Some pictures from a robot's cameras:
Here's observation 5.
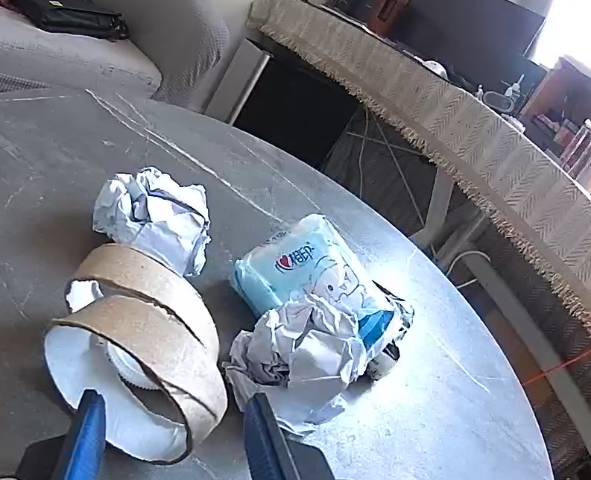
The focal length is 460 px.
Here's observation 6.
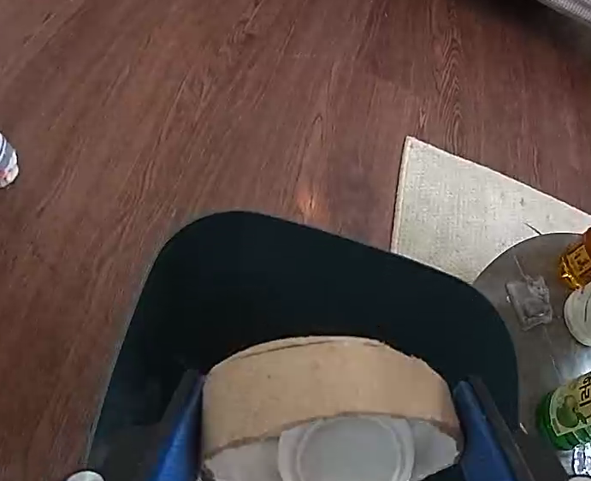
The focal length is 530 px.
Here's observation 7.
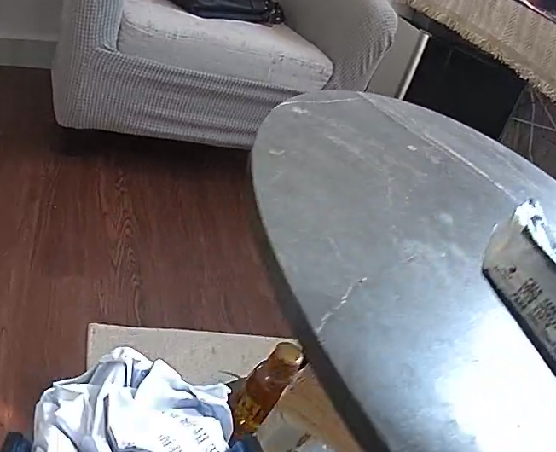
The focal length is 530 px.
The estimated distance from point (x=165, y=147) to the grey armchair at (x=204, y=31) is 38.1 cm.
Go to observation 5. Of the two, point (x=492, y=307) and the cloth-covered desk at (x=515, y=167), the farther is point (x=492, y=307).
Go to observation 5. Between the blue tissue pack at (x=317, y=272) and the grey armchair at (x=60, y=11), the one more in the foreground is the blue tissue pack.
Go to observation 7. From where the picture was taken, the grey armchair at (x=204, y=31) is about 104.1 cm away.
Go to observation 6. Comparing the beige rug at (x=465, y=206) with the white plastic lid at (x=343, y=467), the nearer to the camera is the white plastic lid.
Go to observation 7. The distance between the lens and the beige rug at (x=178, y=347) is 82.3 cm.
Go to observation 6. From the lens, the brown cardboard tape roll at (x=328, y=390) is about 9.5 cm away.
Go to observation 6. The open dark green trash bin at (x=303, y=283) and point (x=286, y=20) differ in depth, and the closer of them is the open dark green trash bin at (x=303, y=283).
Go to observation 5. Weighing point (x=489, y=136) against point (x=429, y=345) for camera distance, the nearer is point (x=429, y=345).
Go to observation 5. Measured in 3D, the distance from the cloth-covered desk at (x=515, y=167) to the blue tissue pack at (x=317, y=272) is 82.0 cm.
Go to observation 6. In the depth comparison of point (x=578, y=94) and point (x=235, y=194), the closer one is point (x=235, y=194).
